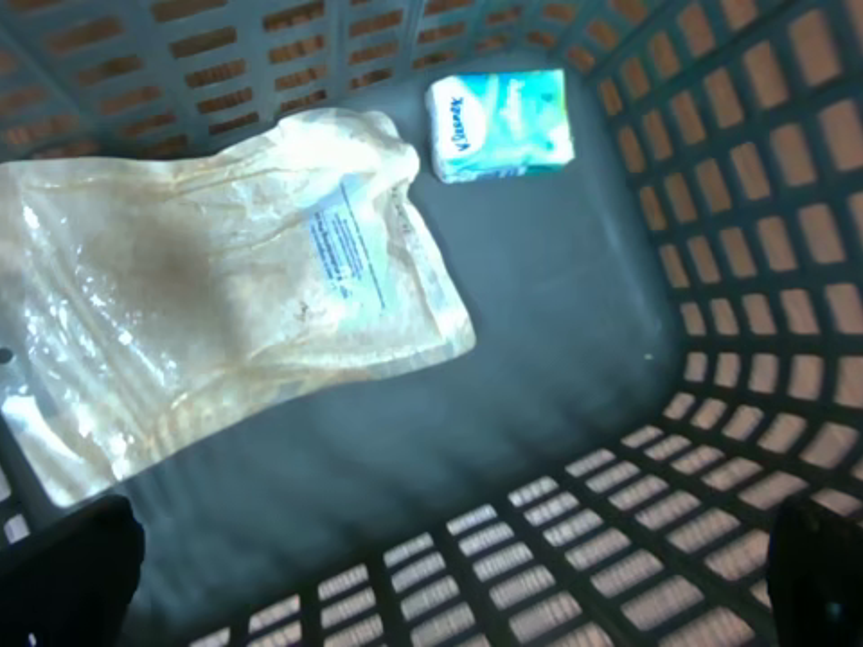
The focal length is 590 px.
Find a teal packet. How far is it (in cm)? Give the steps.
Pixel: (498, 114)
Edges: (432, 131), (566, 116)
Span in pixels = sqrt((566 - 432)**2 + (131 - 116)**2) = 135 px
Actual span ~ 7.5 cm
Distance from the camera = focal length * actual span / span in pixels = 590 * 7.5 / 135 = 32.8 cm
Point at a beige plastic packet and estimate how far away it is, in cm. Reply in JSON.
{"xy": [169, 293], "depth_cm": 27.3}
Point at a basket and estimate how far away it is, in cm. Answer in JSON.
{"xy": [725, 284], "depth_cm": 29.7}
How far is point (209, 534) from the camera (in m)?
0.31
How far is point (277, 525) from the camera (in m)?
0.31
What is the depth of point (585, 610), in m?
0.22
